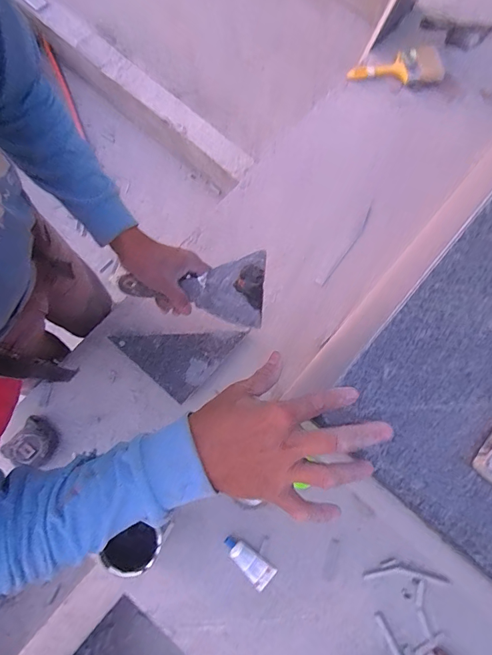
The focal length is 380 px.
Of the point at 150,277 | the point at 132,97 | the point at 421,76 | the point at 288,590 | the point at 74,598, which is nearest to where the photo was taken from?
the point at 150,277

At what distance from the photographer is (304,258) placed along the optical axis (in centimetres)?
85.6

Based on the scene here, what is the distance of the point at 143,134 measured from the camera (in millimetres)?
1597

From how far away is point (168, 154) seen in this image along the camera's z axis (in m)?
1.585

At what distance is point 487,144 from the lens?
1.011 m

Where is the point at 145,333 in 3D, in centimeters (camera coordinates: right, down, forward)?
(-21.6, 1.2, 80.1)

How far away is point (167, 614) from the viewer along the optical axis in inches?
27.49

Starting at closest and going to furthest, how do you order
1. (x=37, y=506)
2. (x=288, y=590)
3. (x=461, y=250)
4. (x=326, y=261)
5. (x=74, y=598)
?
(x=37, y=506)
(x=461, y=250)
(x=288, y=590)
(x=326, y=261)
(x=74, y=598)

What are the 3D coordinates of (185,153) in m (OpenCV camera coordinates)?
(-0.245, -0.701, 1.508)

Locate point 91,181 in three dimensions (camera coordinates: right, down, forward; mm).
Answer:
(-185, -175, 448)

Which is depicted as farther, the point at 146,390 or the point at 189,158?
the point at 189,158

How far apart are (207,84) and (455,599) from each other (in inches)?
81.32

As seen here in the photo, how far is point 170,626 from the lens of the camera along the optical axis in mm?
694

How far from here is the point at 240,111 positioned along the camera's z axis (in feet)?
5.602

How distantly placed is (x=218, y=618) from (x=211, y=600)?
0.035 meters

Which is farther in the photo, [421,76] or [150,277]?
[421,76]

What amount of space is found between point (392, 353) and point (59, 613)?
1.364 meters

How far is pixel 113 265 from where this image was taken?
1.512 metres

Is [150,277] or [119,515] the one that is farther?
[150,277]

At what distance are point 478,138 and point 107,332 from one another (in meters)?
1.136

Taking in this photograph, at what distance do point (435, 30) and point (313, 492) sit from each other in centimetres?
118.7

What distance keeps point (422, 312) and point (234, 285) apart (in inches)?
9.69

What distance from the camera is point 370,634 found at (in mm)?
703
